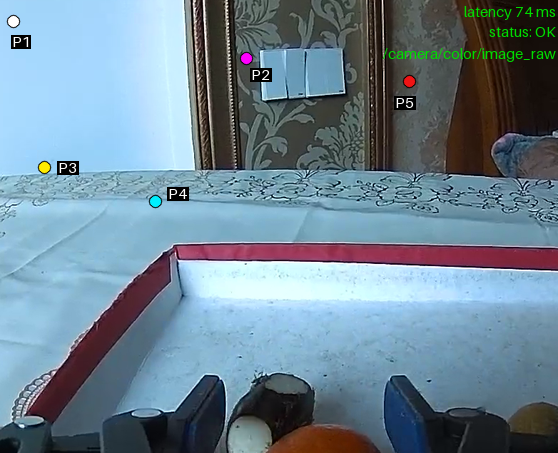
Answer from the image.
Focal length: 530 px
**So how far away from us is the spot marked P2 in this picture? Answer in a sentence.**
The picture puts the spot marked P2 at a depth of 888 millimeters.

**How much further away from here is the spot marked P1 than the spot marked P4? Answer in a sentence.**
Along the optical axis, the spot marked P1 is offset behind the spot marked P4 by 203 millimeters.

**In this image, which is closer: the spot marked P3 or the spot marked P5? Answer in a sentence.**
In this photo, of the spot marked P3 and the spot marked P5, the one closer to the camera is the spot marked P3.

